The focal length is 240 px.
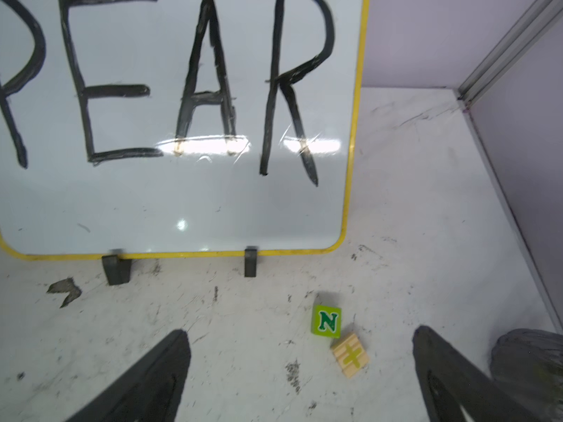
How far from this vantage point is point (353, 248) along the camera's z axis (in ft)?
1.01

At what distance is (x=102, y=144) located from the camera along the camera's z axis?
0.23 meters

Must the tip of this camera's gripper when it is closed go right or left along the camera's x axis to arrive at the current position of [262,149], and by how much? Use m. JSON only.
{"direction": "left", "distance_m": 0.026}

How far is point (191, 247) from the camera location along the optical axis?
26.2 centimetres

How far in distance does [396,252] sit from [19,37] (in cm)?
41.9

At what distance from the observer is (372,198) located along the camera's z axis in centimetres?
33.4

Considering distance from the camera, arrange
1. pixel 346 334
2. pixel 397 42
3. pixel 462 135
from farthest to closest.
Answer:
pixel 462 135 > pixel 397 42 > pixel 346 334

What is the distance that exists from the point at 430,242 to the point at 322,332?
19.4 centimetres

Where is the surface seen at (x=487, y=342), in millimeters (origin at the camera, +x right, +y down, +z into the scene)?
(257, 153, 279)

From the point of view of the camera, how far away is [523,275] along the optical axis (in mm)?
310

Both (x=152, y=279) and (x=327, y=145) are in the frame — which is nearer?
(x=327, y=145)

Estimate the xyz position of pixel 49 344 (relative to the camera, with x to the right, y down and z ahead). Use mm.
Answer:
(-228, 123, 254)

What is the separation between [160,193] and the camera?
9.59 inches

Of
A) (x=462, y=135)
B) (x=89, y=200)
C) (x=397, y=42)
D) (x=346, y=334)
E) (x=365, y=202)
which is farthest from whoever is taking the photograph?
(x=462, y=135)

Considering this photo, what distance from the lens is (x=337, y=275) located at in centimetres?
29.4

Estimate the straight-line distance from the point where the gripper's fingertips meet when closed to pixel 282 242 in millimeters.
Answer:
170

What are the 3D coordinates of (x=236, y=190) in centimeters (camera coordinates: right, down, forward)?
(-4.5, -2.0, 24.5)

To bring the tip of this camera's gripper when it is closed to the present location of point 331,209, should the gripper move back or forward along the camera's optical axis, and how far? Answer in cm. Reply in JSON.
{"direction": "forward", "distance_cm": 16.0}

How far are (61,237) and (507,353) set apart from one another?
1.626 ft

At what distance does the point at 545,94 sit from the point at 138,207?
576 mm

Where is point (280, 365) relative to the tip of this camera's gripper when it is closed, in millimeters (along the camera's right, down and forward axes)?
(-8, 106, 163)

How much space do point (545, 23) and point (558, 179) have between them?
21.6 cm

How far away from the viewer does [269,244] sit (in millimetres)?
265

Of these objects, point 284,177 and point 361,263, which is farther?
point 361,263

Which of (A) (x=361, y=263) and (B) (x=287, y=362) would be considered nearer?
(B) (x=287, y=362)

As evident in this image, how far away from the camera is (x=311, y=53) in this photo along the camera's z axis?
0.21 metres

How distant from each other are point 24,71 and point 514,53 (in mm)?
626
